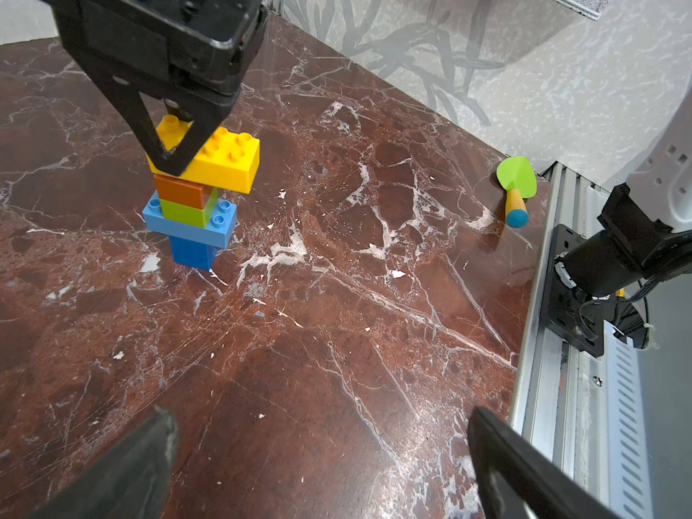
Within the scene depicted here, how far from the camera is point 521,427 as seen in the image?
0.921 feet

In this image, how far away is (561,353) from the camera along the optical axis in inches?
13.65

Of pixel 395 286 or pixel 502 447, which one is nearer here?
pixel 502 447

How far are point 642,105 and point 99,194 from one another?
80.4 cm

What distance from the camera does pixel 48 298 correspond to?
206 millimetres

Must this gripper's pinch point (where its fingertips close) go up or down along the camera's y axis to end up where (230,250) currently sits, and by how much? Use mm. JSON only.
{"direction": "up", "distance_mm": 58}

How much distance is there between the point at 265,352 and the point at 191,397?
0.201 feet

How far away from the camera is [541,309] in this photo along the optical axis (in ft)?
1.24

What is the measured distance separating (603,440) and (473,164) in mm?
389

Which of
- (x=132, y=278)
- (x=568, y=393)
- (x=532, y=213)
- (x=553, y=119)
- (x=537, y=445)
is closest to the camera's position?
(x=132, y=278)

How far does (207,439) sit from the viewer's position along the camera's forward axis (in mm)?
196

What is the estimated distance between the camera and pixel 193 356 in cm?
22.0

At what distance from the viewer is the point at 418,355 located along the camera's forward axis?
0.29 metres

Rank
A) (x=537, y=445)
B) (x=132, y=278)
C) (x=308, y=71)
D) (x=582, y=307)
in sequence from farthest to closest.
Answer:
(x=308, y=71), (x=582, y=307), (x=537, y=445), (x=132, y=278)

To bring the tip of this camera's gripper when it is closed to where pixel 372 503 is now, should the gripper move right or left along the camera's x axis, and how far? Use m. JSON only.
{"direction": "right", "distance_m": 0.026}

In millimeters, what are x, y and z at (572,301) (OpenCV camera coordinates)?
(272, 48, 379)

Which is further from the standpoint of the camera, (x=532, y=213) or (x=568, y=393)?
(x=532, y=213)

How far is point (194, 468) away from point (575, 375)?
374 millimetres

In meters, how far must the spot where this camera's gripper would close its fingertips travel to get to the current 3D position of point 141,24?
0.13

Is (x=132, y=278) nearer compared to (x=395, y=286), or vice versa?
(x=132, y=278)

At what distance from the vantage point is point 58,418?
17.4 centimetres

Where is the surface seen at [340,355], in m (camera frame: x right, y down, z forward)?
(-0.006, 0.080, 0.260)

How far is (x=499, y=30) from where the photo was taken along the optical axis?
0.56 metres

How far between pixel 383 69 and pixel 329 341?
64.6 centimetres

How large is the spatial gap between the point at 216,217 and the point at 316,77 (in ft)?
1.38

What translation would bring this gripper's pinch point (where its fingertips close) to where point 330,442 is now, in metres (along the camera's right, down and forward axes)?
(-0.005, 0.080, 0.126)

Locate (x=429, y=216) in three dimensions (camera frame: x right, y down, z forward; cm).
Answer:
(11.1, -5.4, 40.7)
